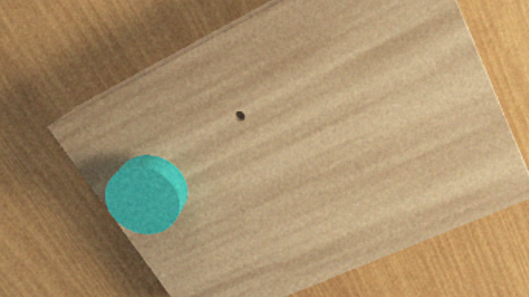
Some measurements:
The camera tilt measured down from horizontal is 66 deg.
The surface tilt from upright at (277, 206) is 90 deg.
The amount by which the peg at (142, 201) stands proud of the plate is 0.5 in.
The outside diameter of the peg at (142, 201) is 1.1 in.
